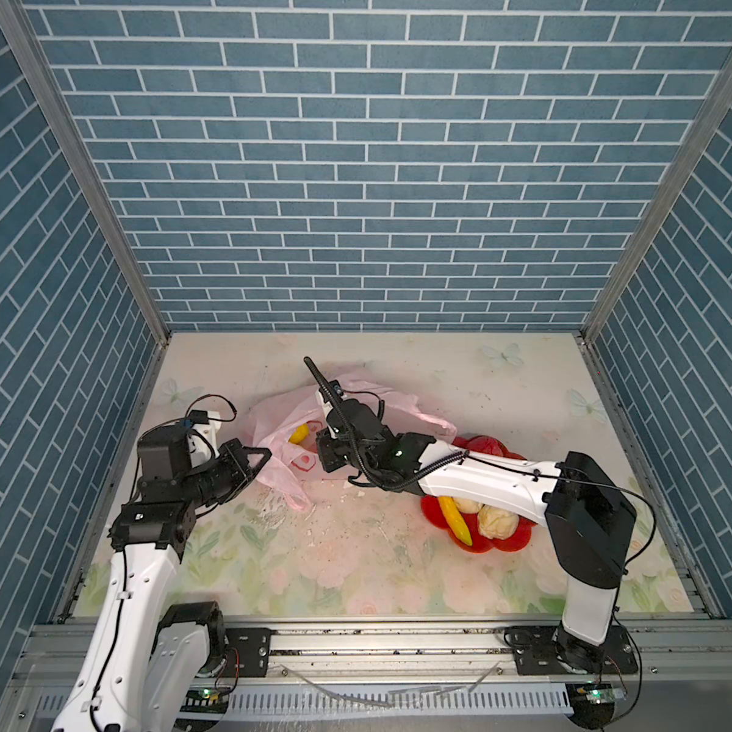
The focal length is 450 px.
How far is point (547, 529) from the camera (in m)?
0.476
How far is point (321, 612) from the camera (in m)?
0.797
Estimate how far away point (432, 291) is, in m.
1.164
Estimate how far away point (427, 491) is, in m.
0.601
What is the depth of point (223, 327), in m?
1.260
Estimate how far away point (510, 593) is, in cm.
81.9
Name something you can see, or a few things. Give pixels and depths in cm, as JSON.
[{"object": "aluminium base rail", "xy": [274, 675], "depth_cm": 73.7}]
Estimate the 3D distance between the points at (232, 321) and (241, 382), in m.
0.218
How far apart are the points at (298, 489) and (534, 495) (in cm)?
41.0
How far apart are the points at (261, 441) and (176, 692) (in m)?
0.354
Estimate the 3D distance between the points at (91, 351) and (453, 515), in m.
0.820
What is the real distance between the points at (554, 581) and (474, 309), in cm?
68.1
